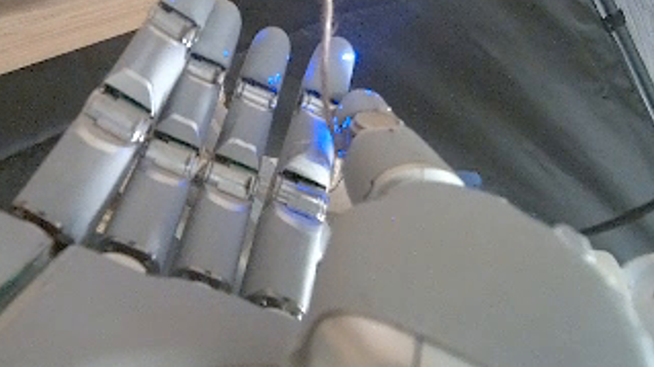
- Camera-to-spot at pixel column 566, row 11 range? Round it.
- 0.95 meters
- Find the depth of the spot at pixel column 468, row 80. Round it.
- 0.83 meters
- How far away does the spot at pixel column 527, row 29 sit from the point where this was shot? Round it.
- 0.91 meters
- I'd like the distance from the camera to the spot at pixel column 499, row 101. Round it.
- 0.85 meters
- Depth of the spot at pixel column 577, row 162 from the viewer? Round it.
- 0.91 meters
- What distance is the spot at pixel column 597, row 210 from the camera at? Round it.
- 0.91 meters
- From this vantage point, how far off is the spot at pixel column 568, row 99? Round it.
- 0.93 meters
